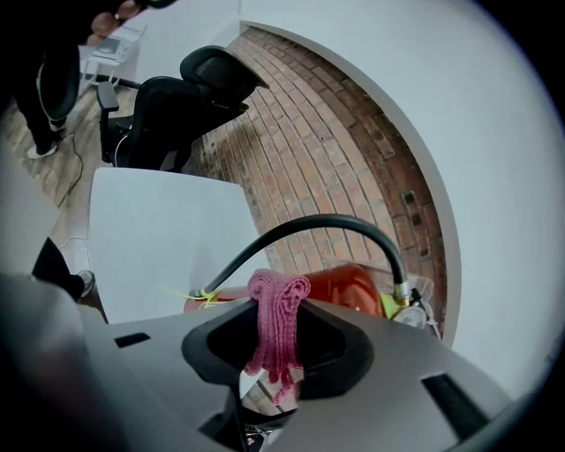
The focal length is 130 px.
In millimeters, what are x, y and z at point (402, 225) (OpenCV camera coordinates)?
(419, -27, 359)

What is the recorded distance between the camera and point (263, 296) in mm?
89

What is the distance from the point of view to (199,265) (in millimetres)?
373

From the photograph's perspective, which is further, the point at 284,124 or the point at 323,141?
the point at 284,124

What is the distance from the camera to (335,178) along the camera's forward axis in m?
0.454

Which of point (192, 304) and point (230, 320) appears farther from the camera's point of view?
point (192, 304)

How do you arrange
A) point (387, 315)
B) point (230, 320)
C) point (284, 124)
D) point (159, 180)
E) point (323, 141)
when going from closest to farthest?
point (230, 320)
point (387, 315)
point (159, 180)
point (323, 141)
point (284, 124)

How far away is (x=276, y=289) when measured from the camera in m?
0.089

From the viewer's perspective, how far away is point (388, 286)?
0.115m

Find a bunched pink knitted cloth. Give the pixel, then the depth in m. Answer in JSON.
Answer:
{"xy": [275, 322], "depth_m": 0.082}

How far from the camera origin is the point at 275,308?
84mm

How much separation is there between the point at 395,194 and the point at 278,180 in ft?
1.517

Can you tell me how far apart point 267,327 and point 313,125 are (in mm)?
657

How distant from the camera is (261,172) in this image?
609mm

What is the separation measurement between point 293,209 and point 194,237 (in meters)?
0.386

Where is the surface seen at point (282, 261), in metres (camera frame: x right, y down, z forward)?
(0.016, 0.130, 0.606)

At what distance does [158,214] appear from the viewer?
1.012 ft

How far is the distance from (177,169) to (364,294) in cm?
104.5
